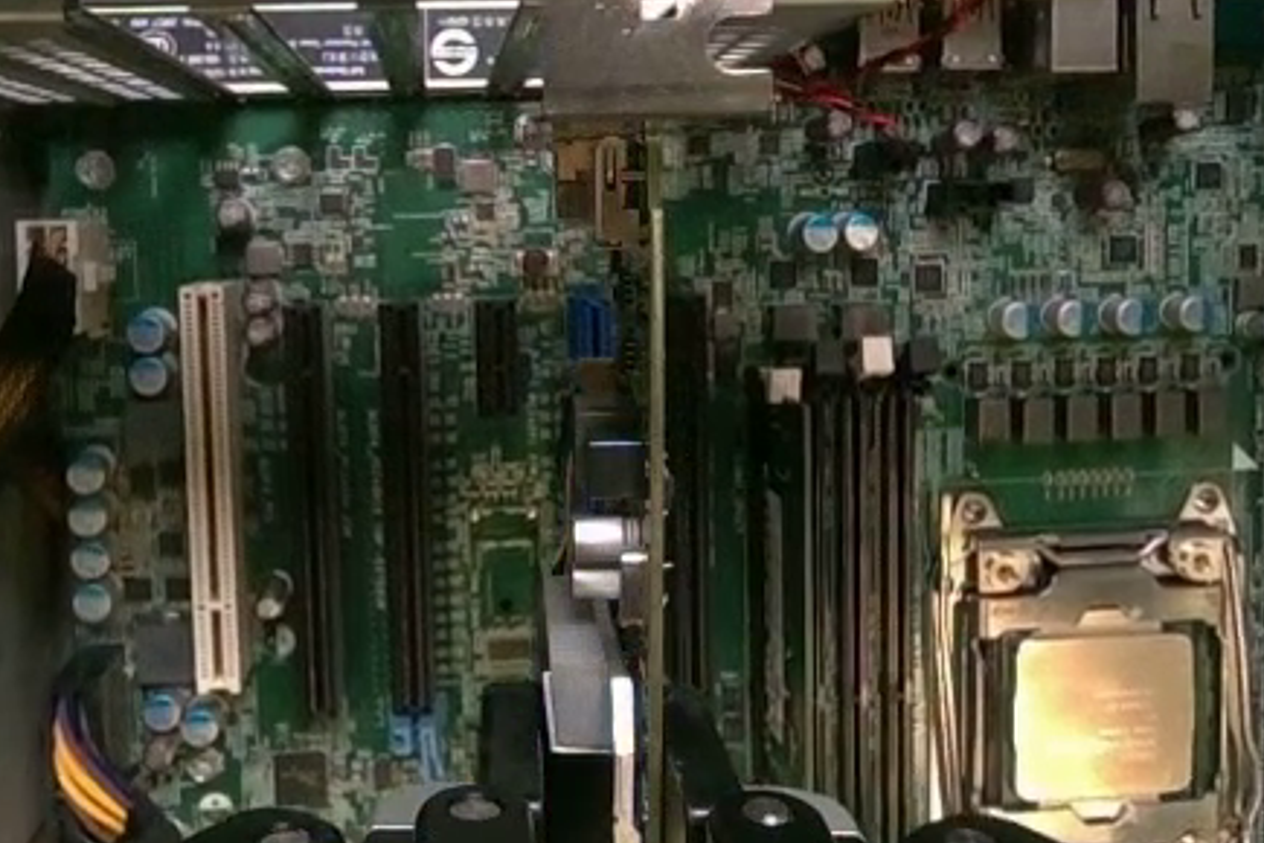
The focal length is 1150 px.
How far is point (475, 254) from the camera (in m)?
0.251
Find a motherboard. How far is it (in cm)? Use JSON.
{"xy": [1044, 364], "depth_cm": 25.9}
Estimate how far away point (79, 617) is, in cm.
24.0
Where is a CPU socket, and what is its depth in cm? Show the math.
Pixel: (1096, 699)
Opposite edges: (937, 702), (1251, 691)
Size in pixels = √((1251 - 937)² + (702 - 691)²) = 314 px
Actual size ≈ 7.4 cm
Distance from the camera = focal length · actual size / size in pixels = 1150 · 7.4 / 314 = 27.1 cm
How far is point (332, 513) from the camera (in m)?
0.248
